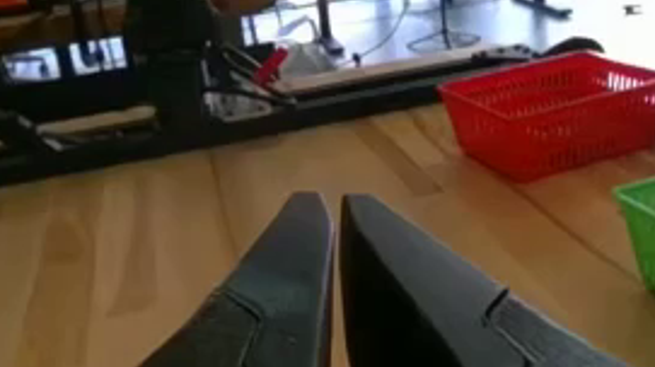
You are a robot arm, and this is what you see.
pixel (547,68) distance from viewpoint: 70.1 centimetres
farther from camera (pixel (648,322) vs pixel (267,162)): Pixel (267,162)
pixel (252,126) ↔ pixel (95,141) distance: 15.4 centimetres
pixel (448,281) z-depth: 8.2 centimetres
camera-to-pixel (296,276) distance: 8.1 centimetres
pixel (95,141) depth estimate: 76.0 centimetres
